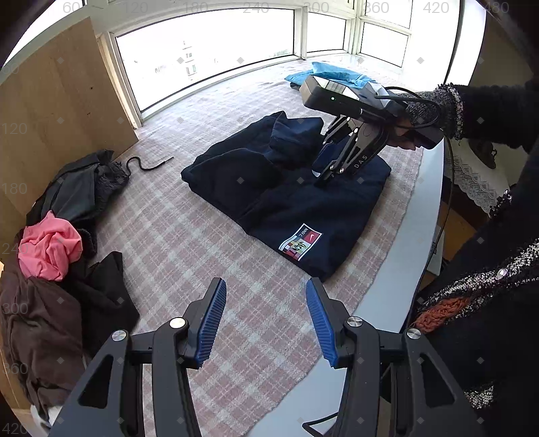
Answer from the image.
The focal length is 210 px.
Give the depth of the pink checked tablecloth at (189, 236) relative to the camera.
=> 27.5 centimeters
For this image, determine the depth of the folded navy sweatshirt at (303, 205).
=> 26.4 centimeters
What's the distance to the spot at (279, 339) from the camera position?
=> 20.0 centimeters
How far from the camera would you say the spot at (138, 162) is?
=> 37.4 centimeters
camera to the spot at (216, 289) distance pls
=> 10.5 centimeters
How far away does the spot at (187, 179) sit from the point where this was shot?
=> 30.0 centimeters
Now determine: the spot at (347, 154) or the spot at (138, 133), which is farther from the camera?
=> the spot at (138, 133)
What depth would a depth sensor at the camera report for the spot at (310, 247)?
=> 23.9 centimeters
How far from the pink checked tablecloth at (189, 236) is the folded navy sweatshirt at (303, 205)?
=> 16.1 centimeters
